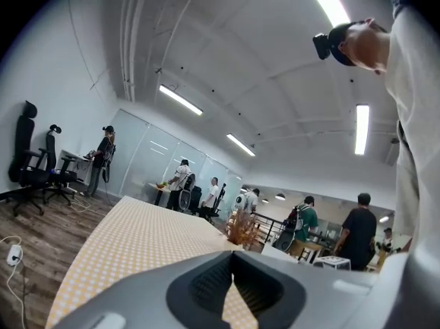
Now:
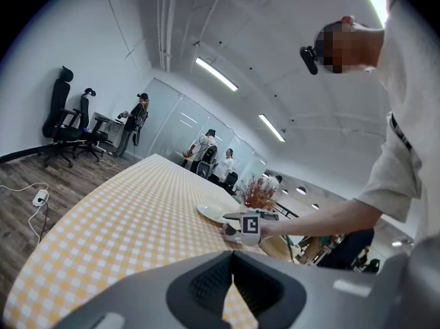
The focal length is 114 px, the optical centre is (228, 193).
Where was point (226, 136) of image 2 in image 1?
[198, 159]
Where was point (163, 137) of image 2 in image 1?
[134, 169]
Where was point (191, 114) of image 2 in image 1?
[161, 143]
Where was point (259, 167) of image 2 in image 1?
[236, 184]
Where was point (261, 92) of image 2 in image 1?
[225, 112]
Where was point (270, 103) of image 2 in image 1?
[236, 121]
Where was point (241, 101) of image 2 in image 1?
[207, 123]
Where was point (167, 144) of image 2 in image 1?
[139, 175]
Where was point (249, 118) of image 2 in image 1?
[218, 139]
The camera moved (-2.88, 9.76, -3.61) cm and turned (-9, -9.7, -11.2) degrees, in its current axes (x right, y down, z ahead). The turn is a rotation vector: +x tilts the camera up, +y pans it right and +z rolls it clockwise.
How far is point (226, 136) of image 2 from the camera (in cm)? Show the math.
Same point in image 1: (198, 159)
Lens distortion: small
With the camera's turn undone = (198, 159) rotated by (9, 9.7, 11.2) degrees = (226, 136)
Disparity in x = 226 - 226 = 0 px, too small to triangulate
Estimated depth ≈ 372.5 cm
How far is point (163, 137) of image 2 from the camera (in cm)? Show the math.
Same point in image 1: (134, 169)
Lens distortion: too large to triangulate
Estimated depth ≈ 296.5 cm
